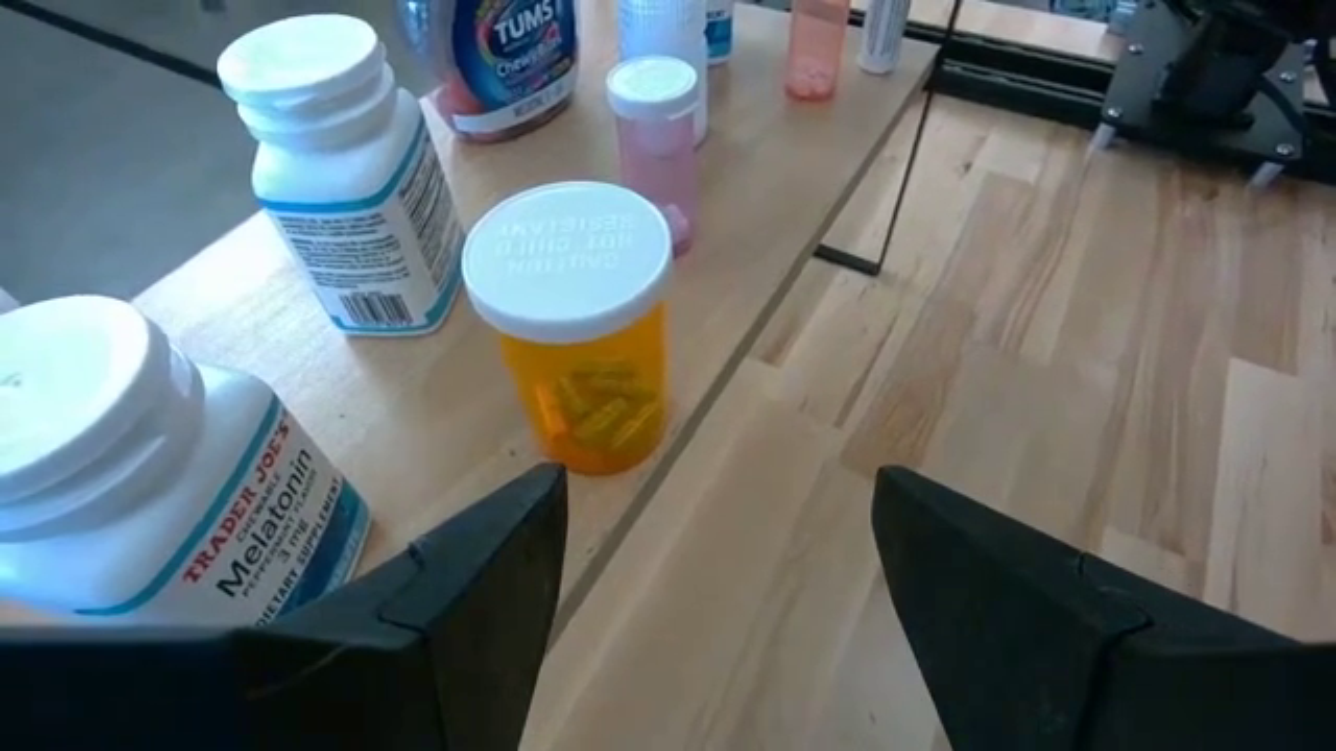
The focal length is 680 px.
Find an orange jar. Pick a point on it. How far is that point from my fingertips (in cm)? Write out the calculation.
Where the fingertips would meet: at (735, 499), depth ≈ 11.0 cm
Orange jar: at (568, 251), depth ≈ 14.4 cm
Forward = object depth - fingertip depth = 14.4 - 11.0 = 3.4 cm
Right of the fingertips ≈ -3.2 cm
Down from the fingertips ≈ -4.7 cm
Straight-line distance = √(forward² + right² + down²) = √(3.4² + (-3.2)² + (-4.7)²) = 6.6 cm
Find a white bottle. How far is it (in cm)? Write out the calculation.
Pixel: (349, 186)
Edge pixels: (264, 207), (434, 148)
Span in the image = √((434 - 264)² + (207 - 148)²) = 180 px
Physical span ≈ 4.8 cm
Depth = focal length · physical span / span in the image = 680 · 4.8 / 180 = 18.1 cm
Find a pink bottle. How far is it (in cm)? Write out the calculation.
Pixel: (652, 82)
Edge pixels: (621, 156), (694, 156)
Span in the image = 694 - 621 = 73 px
Physical span ≈ 2.3 cm
Depth = focal length · physical span / span in the image = 680 · 2.3 / 73 = 21.4 cm
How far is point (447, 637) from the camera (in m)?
0.06
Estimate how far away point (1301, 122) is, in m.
0.47
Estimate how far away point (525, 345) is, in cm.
14.3
